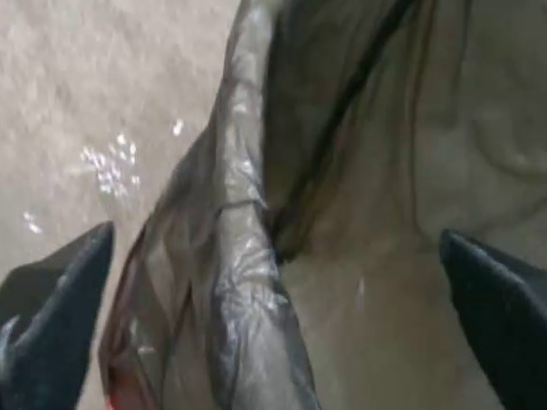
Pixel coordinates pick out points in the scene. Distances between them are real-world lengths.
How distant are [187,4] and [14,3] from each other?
164 mm

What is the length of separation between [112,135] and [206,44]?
0.13 m

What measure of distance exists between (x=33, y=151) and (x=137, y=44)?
128 millimetres

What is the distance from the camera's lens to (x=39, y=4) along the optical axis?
0.37 meters

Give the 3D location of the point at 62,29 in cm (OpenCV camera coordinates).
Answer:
(-18.5, -11.6, 37.8)

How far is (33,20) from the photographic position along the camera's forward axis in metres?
0.37

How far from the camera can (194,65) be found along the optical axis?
43.6 cm

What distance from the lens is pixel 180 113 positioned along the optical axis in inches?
16.16

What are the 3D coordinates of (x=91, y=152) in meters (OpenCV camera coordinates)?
(-0.149, -0.032, 0.353)

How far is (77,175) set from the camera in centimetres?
34.0

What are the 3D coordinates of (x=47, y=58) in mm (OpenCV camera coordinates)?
(-191, -94, 362)

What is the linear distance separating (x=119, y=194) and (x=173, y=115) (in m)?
0.08

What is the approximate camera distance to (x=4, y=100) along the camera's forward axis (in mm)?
333

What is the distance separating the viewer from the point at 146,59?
0.41m

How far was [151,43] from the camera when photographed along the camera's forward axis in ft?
1.37

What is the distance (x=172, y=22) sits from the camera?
1.440 ft
